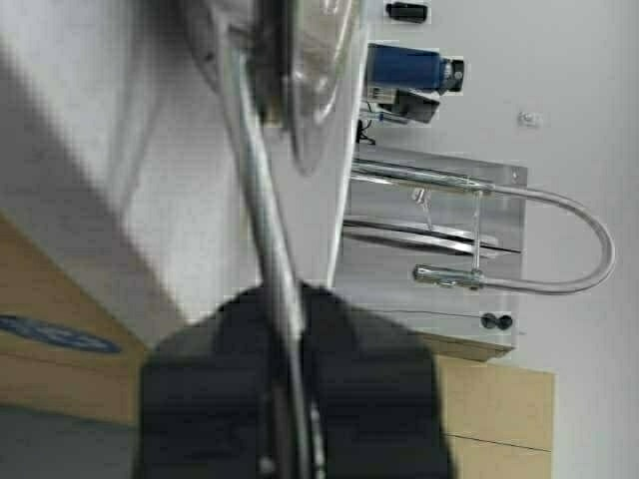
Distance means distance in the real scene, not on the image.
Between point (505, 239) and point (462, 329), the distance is 52.3 cm.
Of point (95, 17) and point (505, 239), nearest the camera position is point (95, 17).
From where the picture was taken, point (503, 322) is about 309.6 cm away.
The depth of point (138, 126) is 15.9 cm.
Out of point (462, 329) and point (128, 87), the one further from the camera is point (462, 329).
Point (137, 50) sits 14.7 cm from the camera.
